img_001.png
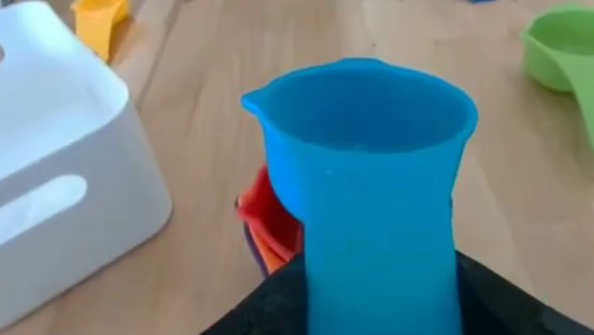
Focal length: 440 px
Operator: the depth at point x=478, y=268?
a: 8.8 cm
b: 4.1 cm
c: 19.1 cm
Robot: a
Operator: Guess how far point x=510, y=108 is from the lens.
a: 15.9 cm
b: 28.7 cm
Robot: b
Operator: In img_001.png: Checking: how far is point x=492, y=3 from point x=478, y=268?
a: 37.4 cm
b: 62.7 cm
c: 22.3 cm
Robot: a
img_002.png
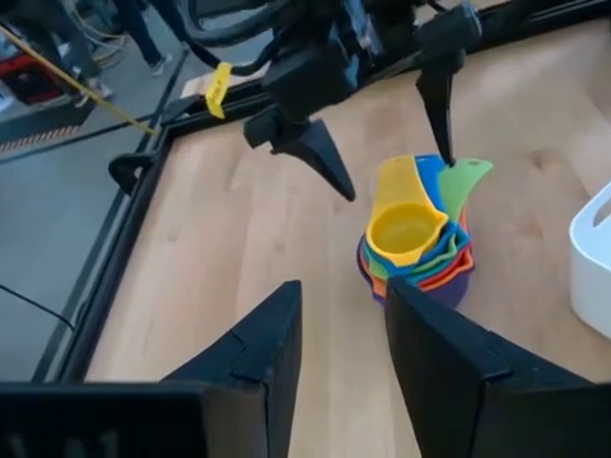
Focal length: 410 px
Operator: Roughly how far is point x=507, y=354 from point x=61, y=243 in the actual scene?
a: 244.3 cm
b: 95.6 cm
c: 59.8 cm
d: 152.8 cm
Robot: a
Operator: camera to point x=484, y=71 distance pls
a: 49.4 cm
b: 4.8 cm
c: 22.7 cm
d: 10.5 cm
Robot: a
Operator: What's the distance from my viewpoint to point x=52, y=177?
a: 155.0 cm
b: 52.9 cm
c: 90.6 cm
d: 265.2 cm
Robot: d
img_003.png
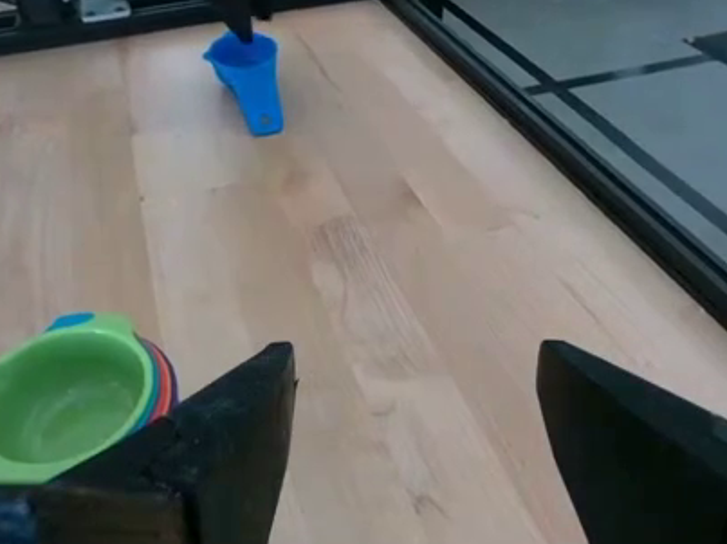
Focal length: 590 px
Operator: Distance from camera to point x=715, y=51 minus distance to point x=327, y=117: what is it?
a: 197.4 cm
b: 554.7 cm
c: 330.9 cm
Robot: a
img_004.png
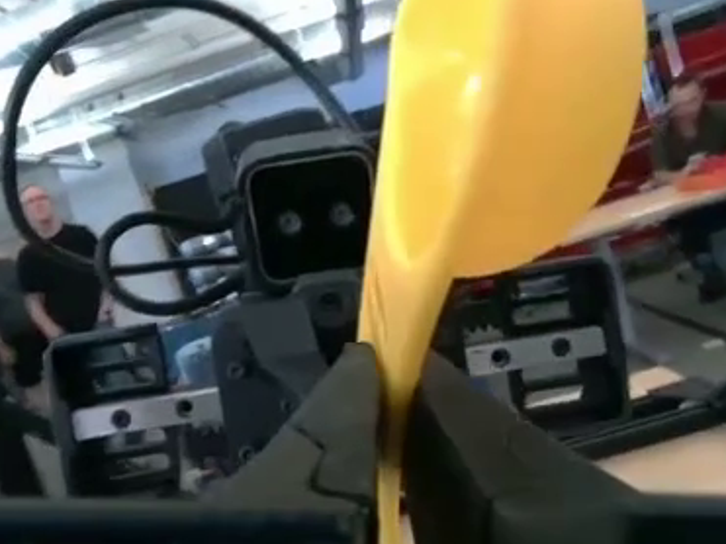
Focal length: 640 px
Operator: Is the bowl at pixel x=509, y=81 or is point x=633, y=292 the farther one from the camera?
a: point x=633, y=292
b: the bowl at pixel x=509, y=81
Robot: a
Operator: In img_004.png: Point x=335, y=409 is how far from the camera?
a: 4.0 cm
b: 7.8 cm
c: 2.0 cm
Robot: b
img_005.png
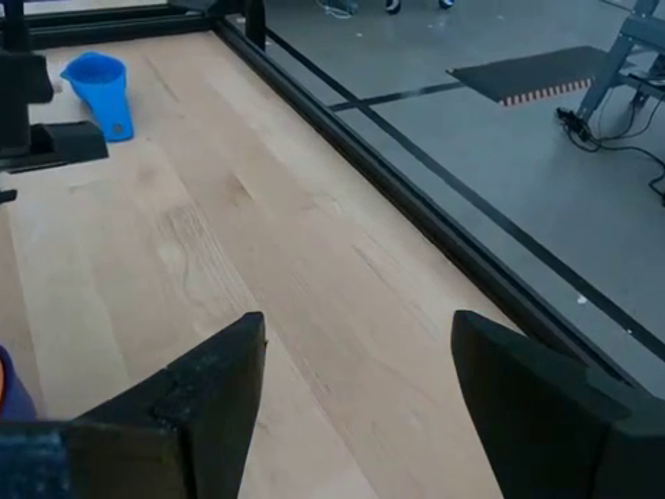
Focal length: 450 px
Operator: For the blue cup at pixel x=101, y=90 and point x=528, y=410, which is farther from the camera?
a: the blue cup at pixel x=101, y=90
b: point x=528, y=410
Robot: a
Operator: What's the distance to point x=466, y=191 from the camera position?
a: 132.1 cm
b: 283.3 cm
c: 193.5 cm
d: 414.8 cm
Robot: c
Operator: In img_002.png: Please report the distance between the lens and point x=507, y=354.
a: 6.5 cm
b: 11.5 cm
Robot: a
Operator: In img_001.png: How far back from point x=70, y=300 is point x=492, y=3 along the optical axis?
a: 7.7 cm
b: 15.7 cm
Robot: b
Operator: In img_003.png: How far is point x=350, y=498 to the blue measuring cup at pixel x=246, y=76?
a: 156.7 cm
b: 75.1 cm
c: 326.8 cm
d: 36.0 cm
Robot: d
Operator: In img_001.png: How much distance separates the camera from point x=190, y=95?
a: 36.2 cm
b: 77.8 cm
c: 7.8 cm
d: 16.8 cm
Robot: a
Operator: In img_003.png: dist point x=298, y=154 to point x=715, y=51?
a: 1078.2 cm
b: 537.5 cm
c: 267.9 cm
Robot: c
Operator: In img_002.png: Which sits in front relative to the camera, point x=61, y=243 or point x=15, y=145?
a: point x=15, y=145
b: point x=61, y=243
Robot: b
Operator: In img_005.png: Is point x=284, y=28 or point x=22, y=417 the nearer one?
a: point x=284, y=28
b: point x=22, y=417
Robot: b
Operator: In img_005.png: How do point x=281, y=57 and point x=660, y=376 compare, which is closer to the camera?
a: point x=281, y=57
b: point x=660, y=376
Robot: b
